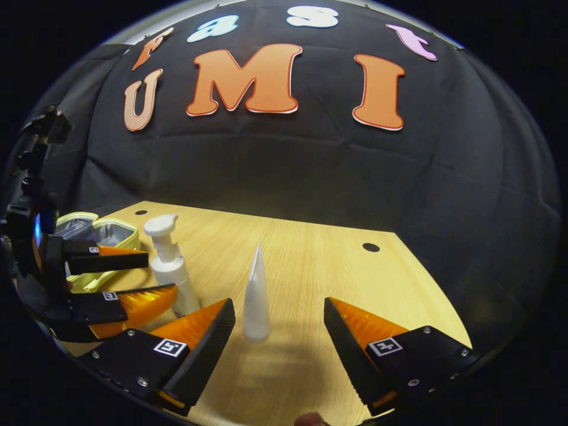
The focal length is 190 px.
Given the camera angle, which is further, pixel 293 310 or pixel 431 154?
pixel 431 154

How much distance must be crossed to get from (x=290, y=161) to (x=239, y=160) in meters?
0.16

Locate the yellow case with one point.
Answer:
(100, 236)

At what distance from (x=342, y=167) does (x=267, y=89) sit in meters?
0.34

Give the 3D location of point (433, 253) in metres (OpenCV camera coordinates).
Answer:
(0.633, 0.185, 0.595)

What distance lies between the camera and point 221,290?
30.5 cm

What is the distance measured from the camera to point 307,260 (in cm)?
43.2

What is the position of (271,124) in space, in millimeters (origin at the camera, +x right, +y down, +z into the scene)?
(-34, -286, 486)

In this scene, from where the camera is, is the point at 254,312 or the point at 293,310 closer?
the point at 254,312

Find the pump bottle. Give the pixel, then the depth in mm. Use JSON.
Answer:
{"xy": [168, 260], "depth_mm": 182}

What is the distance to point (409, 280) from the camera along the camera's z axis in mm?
356

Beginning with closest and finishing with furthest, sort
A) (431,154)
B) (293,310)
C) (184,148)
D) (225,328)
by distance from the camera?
(225,328)
(293,310)
(431,154)
(184,148)

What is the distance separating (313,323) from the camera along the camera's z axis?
9.98 inches

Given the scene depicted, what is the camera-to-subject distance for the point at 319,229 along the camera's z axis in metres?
0.59

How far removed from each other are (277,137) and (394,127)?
1.135 feet

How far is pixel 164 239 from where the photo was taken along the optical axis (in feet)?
0.57

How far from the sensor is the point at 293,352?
0.642 ft

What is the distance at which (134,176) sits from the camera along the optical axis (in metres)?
0.63

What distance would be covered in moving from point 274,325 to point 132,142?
87.4cm
